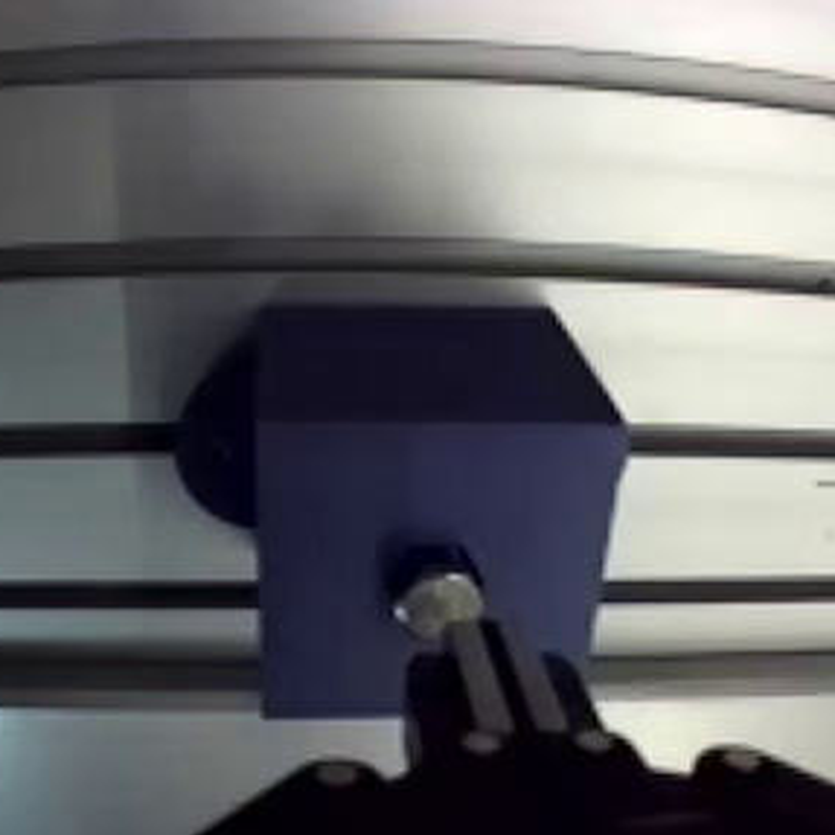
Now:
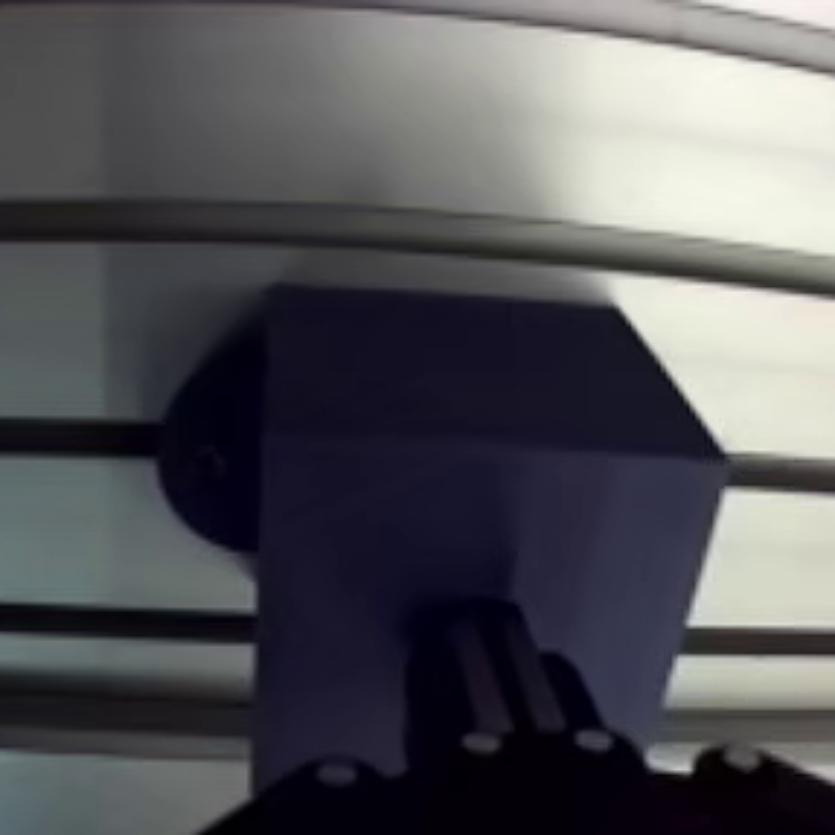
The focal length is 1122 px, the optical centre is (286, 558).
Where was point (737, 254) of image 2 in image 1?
[653, 257]
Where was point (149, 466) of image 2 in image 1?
[169, 460]
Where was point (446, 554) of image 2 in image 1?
[406, 510]
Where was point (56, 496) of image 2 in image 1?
[92, 488]
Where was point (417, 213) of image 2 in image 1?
[379, 240]
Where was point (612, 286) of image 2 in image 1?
[546, 290]
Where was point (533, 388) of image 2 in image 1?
[473, 377]
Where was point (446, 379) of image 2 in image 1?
[403, 374]
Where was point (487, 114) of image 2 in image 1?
[432, 156]
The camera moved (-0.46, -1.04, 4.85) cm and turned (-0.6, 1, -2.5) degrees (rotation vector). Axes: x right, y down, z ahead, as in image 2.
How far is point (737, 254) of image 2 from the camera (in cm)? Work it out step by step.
Same point in image 1: (653, 257)
Lens distortion: too large to triangulate
Depth by eye ≈ 22.4 cm
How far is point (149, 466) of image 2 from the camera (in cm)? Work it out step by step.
Same point in image 1: (169, 460)
Lens distortion: small
Corrected for the turn = (169, 460) rotated by (0.6, -1, 2.5) degrees = (154, 442)
Parallax in y = 442 - 466 = -24 px
Pixels from centre = 442 - 558 = -116 px
Depth = (focal length * move down - pixels from centre * move ahead) / parallax = (1122 * (-1.04) - (-116) * 4.85) / (-24) = (-1166.88 - (-562.6)) / (-24) = -604.28 / (-24) = 25.2 cm
